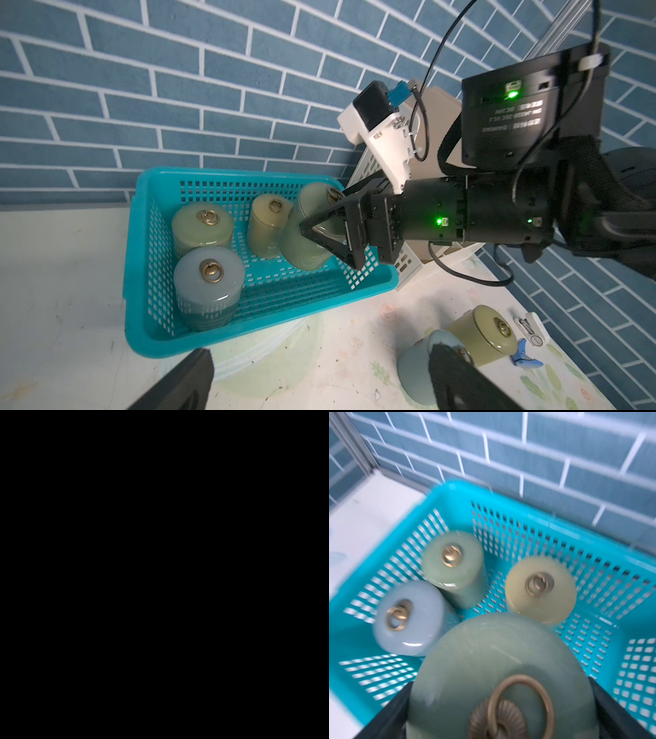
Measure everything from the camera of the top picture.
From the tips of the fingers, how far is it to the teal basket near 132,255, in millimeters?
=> Around 260 millimeters, I'd say.
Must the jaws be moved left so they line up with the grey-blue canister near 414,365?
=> nope
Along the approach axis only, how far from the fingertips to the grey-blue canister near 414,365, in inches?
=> Estimated 6.0 inches.
